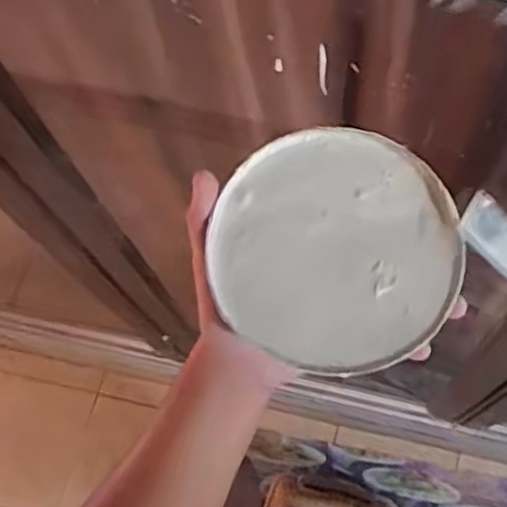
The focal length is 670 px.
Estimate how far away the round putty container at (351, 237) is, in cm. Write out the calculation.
Edges: (205, 251), (466, 251)
Actual size ≈ 15.8 cm
Size in pixels = 466 - 205 = 261 px
Distance = focal length × actual size / size in pixels = 670 × 15.8 / 261 = 40.6 cm
